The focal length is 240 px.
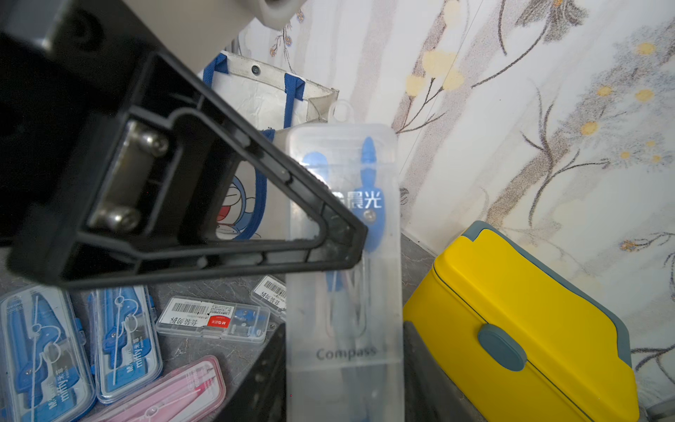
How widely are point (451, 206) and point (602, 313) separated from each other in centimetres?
25.5

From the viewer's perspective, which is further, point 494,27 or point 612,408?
point 494,27

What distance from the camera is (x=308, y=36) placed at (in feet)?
1.90

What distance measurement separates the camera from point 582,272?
403 mm

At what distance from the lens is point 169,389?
0.24 meters

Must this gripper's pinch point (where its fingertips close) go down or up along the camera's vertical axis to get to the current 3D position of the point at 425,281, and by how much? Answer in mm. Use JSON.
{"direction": "down", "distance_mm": 49}

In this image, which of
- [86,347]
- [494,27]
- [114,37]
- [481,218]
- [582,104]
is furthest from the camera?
[481,218]

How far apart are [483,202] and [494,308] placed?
25.3 cm

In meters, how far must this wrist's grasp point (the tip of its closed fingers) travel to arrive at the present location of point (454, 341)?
0.28

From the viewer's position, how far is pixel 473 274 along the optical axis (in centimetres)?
28.6

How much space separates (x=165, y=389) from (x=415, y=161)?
1.665 feet

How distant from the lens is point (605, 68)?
0.32 metres

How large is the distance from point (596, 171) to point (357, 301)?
18.82 inches

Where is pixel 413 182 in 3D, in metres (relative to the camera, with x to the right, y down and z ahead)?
(0.159, -0.048, 0.529)

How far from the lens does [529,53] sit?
364 millimetres

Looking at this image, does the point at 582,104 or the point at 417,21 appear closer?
the point at 582,104

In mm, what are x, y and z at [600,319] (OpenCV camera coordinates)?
(314, 129, 287)

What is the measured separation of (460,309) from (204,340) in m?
0.32

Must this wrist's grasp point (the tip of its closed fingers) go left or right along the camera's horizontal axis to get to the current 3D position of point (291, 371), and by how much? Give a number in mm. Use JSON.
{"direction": "left", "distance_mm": 17}

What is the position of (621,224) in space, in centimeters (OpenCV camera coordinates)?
(42.3, 2.8, 35.9)

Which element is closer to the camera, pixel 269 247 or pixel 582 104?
pixel 269 247

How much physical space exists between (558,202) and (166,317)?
1.955 ft

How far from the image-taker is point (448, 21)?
0.41 m

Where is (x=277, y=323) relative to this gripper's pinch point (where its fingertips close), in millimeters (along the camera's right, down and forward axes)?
(-91, 101, 233)

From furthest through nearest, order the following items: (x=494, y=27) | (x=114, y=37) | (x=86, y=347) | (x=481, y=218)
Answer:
1. (x=481, y=218)
2. (x=494, y=27)
3. (x=86, y=347)
4. (x=114, y=37)

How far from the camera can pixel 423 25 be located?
43.4 centimetres

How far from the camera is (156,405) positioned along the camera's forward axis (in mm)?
231
